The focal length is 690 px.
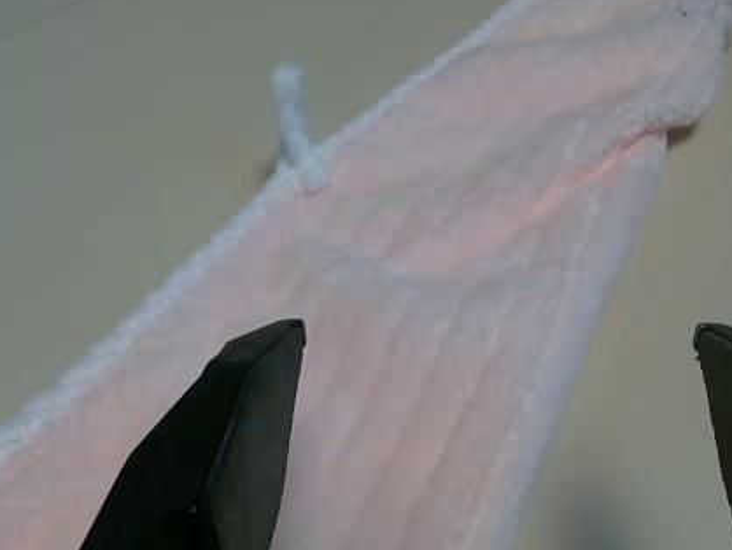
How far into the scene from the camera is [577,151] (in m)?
0.241

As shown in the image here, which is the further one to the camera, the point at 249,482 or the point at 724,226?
the point at 724,226

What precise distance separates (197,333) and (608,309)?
13.2 centimetres

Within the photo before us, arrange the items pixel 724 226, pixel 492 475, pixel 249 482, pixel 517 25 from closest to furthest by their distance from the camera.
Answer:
pixel 249 482 → pixel 492 475 → pixel 724 226 → pixel 517 25

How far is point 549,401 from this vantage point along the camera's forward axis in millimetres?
191

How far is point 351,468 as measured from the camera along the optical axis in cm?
17.7

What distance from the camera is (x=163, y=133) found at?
32.4cm

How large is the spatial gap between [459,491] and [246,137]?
200 millimetres

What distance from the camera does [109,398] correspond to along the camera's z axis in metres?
0.196

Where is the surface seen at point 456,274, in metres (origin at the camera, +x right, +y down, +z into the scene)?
(0.028, 0.000, 0.212)

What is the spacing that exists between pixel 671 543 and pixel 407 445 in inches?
2.85

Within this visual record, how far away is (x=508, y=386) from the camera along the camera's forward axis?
186mm

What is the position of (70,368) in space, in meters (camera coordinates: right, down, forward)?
(-0.093, 0.030, 0.229)

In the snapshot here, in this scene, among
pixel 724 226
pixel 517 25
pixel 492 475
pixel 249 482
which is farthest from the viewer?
pixel 517 25

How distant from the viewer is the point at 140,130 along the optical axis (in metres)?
0.329

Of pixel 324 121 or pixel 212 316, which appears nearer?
pixel 212 316

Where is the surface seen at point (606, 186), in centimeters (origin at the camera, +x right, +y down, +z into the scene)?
(8.4, -3.1, 23.6)

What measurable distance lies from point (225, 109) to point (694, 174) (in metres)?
0.214

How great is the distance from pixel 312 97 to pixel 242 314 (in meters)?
0.161

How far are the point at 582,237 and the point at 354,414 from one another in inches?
3.75

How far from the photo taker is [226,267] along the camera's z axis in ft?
0.736

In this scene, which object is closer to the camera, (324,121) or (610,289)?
(610,289)

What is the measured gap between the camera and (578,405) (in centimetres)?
20.2
